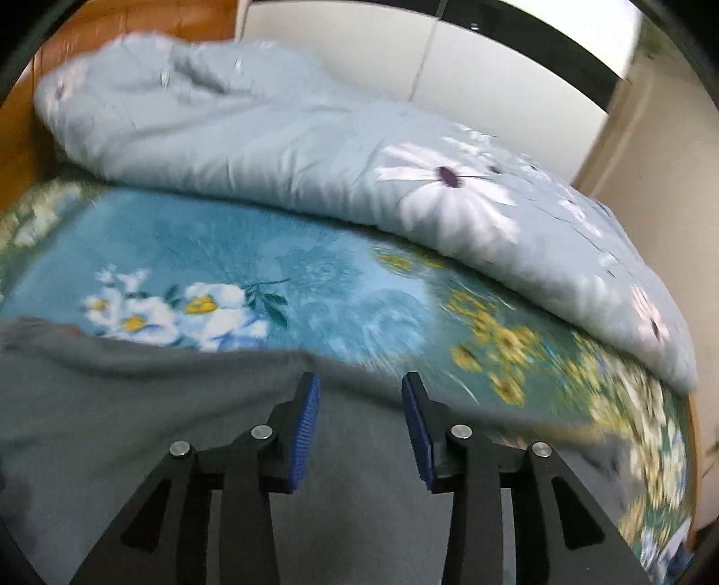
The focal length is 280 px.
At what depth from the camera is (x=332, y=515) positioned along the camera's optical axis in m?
0.14

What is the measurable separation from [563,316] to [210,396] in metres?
0.40

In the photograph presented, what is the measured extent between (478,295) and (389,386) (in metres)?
0.16

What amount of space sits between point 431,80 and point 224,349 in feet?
4.87

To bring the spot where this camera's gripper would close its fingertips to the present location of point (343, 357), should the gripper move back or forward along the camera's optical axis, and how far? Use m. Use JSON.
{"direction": "forward", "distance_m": 0.083}

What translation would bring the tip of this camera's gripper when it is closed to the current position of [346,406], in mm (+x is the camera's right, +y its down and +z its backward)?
(-9, 31, -57)

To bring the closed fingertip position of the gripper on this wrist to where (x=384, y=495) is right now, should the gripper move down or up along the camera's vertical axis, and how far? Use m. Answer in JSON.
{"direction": "down", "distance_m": 0.086}

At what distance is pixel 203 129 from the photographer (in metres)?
0.32

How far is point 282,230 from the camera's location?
0.29 m

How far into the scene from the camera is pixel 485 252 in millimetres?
283

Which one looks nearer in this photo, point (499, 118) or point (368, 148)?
point (368, 148)

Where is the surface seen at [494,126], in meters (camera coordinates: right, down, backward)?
(0.702, -0.945, -1.063)

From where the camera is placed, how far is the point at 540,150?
1.06 metres

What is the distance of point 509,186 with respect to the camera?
1.087 ft

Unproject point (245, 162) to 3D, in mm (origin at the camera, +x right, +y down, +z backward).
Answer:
(-141, -183, -288)

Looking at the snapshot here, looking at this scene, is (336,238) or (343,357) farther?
(336,238)

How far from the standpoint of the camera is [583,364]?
10.33 inches

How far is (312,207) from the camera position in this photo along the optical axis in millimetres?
307

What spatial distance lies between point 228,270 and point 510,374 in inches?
11.36

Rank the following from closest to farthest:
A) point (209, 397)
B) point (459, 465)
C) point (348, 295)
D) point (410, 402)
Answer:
point (459, 465) < point (410, 402) < point (209, 397) < point (348, 295)

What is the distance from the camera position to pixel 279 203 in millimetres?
308

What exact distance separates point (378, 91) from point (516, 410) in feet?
4.94

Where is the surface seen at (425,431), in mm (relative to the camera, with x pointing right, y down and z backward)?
(21, 39, -80)

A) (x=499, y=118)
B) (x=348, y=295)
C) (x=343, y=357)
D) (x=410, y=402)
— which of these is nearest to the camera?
(x=410, y=402)

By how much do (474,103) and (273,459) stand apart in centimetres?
155.6

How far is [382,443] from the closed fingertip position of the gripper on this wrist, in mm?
73

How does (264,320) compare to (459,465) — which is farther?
(264,320)
